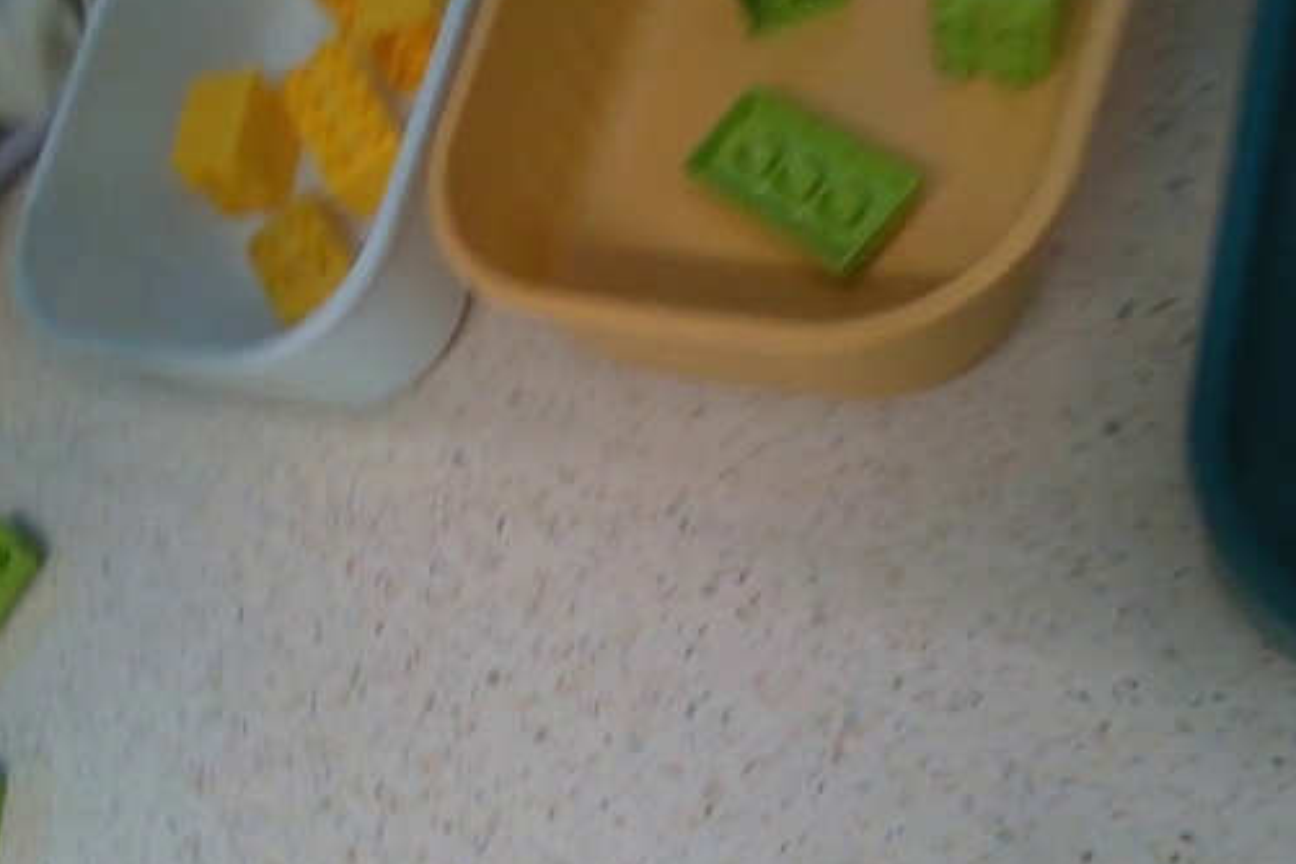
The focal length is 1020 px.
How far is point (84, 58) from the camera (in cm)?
36.1
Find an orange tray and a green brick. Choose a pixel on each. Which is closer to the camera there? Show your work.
Orange tray: pixel (614, 50), depth: about 33.0 cm
Green brick: pixel (821, 184), depth: about 28.7 cm
Depths: 28.7 < 33.0
Closer: green brick
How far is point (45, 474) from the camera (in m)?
0.41
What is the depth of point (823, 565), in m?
0.27
